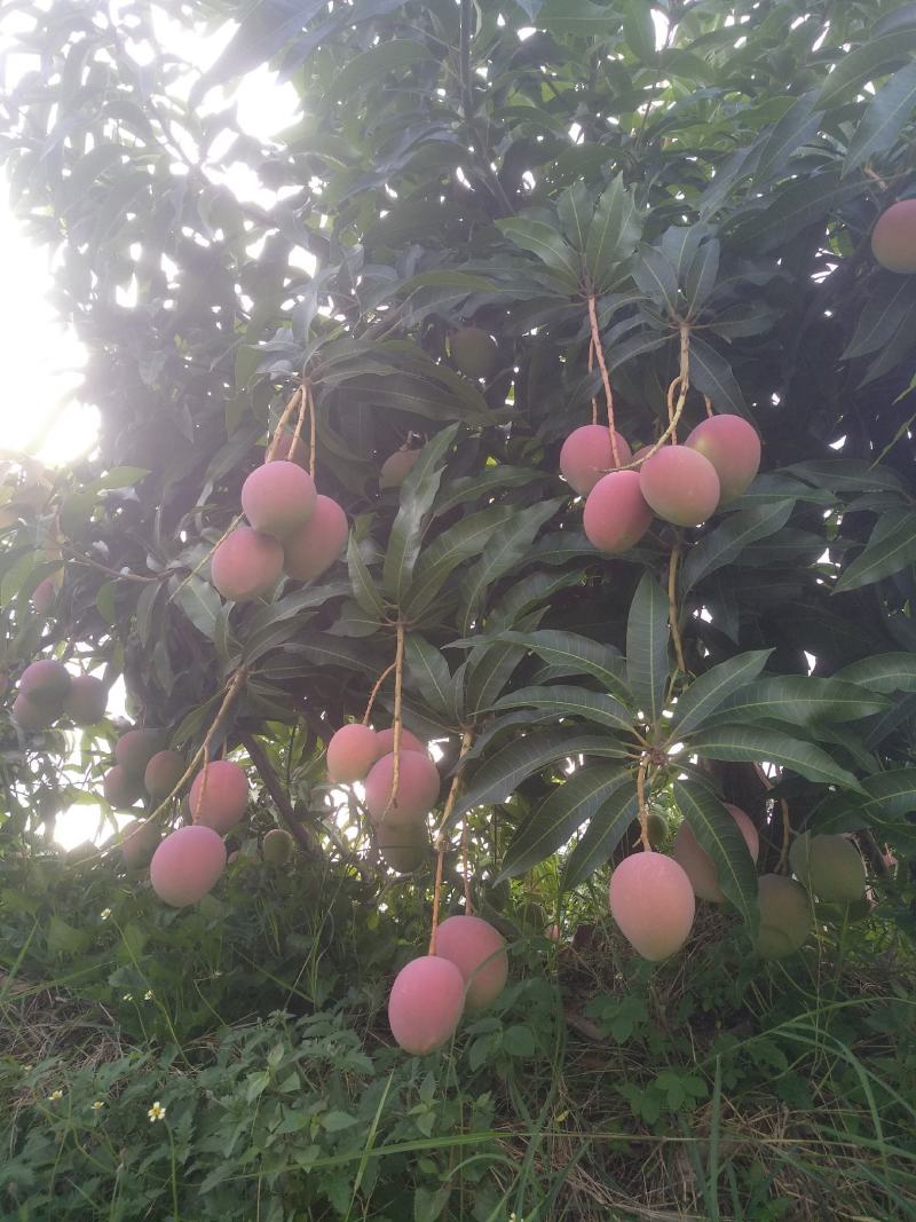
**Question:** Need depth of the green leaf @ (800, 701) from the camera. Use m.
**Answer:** I'd say 1.080 m.

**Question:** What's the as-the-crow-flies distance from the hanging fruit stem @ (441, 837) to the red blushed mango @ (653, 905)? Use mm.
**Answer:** My estimate is 243 mm.

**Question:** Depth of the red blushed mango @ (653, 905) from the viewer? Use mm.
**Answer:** Estimated at 1036 mm.

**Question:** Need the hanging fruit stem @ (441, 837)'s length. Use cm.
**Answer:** It measures roughly 24.7 cm.

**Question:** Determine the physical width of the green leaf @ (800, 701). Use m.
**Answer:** Something like 0.049 m.

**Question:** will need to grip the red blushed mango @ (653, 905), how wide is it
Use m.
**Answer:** I'd put it at 0.080 m.

